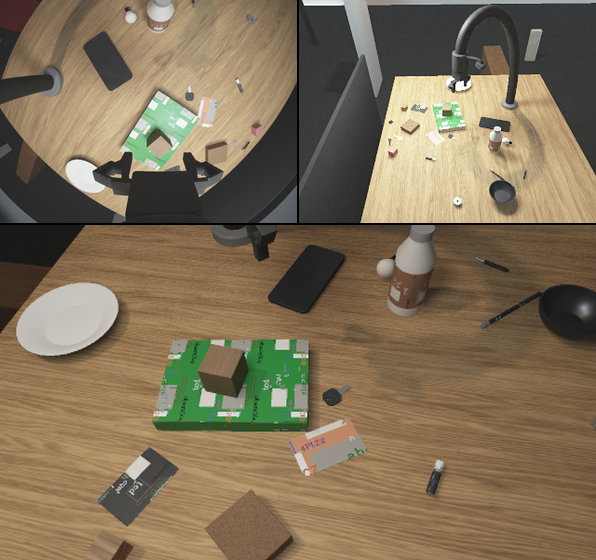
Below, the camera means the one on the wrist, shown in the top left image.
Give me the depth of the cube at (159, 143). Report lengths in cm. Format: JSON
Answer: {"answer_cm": 31.9}
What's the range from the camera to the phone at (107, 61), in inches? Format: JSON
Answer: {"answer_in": 13.0}
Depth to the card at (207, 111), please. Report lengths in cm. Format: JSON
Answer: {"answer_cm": 37.2}
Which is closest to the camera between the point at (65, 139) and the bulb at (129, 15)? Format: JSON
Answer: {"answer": "bulb at (129, 15)"}
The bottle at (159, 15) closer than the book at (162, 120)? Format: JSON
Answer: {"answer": true}
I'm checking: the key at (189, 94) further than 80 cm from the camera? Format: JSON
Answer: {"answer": false}
